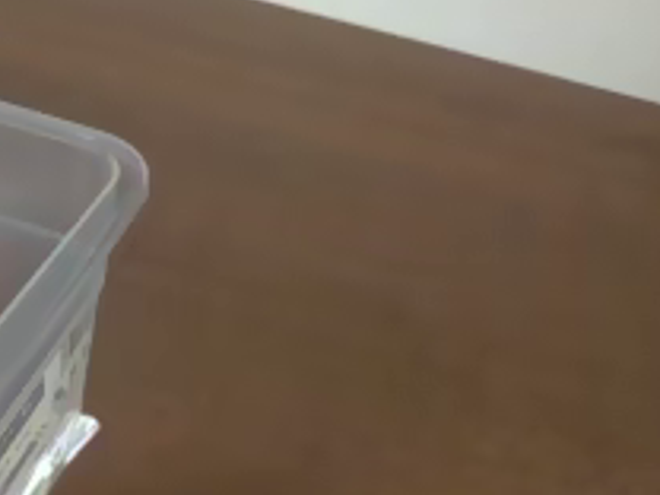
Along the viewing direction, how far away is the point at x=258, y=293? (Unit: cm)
39.5

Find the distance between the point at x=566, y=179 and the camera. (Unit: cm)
51.4

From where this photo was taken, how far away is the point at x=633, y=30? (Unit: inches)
23.4

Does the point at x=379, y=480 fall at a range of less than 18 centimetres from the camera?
no

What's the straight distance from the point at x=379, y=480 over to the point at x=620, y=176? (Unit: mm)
267

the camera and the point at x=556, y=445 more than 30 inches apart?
no

